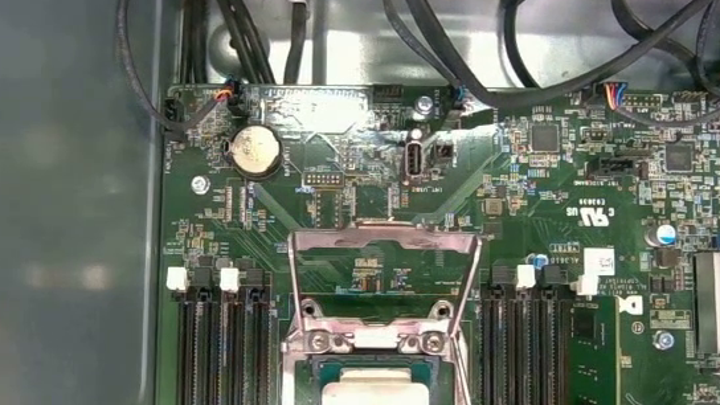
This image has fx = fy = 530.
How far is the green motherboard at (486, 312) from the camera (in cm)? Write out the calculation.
True size ≈ 22.5 cm
Edge pixels: (158, 309), (696, 314)
Apparent size = √((696 - 158)² + (314 - 309)²) = 538 px
Distance = focal length · true size / apparent size = 530 · 22.5 / 538 = 22.2 cm
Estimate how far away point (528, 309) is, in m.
0.216
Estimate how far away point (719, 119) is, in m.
0.226
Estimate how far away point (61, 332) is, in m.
0.151
